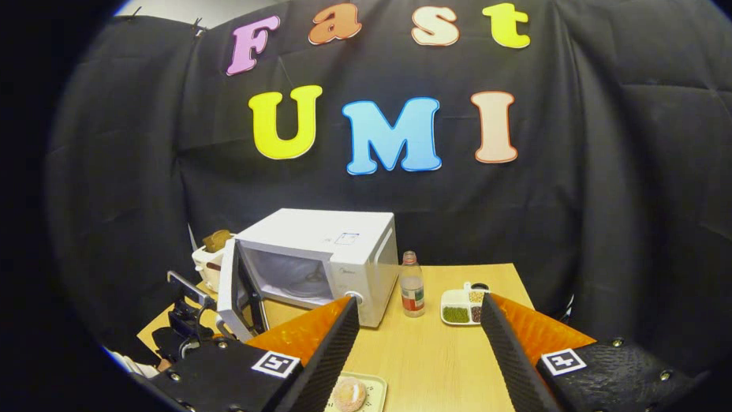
Checking: how far is the table @ 433,371 from my camera right now?
401mm

Length of the straight line joining point 457,226 and the table @ 433,371?
571mm

Quick one: depth of the microwave oven @ 323,260?
536mm

I want to know how far point 306,51 is from the camera.
807mm

Is point 457,226 out past 400mm from the camera?
yes

Check which of point 518,366 and point 287,61 is farther from the camera.
point 287,61

How far away from the viewer does point 311,46 sit?
797mm

Is the distance from the camera to point 271,68 smaller than the distance from the camera to point 593,91?
no

